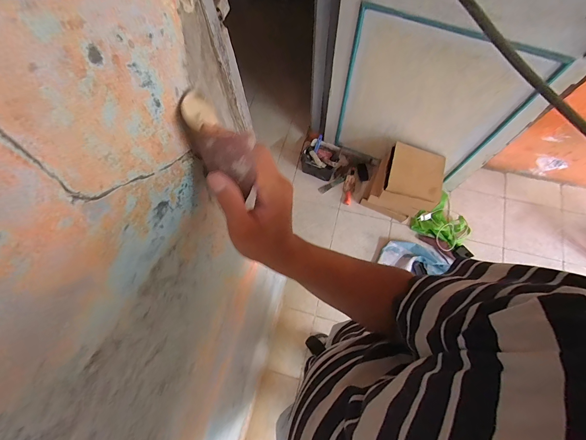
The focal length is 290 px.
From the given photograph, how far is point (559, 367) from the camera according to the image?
0.554 ft

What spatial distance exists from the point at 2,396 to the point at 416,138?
159.1 centimetres

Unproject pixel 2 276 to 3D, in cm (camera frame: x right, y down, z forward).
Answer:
(-13.2, 2.6, 13.0)

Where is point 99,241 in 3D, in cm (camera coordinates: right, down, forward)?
(-12.4, 1.4, 18.3)

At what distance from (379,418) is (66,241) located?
0.893 feet

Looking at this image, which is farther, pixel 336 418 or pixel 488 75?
pixel 488 75

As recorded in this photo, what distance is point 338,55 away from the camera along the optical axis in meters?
1.190

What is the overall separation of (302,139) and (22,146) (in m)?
1.809

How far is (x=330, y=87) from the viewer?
1374 millimetres

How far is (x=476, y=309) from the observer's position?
0.241 meters

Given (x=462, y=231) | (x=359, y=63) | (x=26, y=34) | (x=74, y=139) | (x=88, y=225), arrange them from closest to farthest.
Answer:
(x=26, y=34), (x=74, y=139), (x=88, y=225), (x=359, y=63), (x=462, y=231)

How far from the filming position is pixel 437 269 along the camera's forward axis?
5.097 feet

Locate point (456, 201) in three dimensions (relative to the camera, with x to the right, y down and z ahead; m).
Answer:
(0.981, -0.108, 1.709)

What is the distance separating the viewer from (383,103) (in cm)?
132.1

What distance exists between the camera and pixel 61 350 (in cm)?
17.5

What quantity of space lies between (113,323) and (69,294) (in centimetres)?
5.7

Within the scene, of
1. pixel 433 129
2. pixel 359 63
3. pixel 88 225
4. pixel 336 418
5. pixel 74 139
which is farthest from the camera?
pixel 433 129

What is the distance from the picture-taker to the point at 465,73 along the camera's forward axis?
1.052 metres

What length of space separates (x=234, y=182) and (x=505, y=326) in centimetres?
24.2

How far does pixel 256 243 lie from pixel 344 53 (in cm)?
114.2

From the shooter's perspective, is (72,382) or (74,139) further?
(72,382)

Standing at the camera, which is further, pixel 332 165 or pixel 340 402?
pixel 332 165

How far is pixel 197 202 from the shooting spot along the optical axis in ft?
0.987
